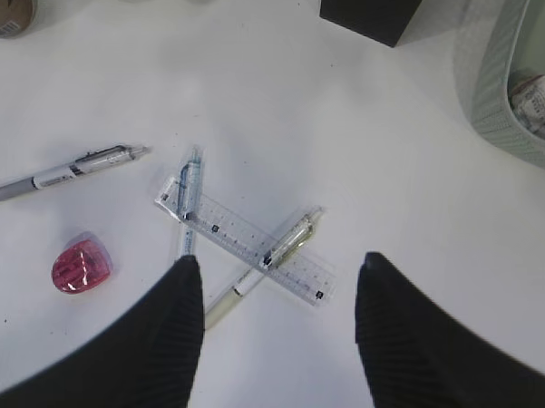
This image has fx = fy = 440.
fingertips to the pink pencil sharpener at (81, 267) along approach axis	202 mm
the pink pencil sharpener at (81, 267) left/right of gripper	left
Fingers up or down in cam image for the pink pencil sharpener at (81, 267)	down
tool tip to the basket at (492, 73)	264 mm
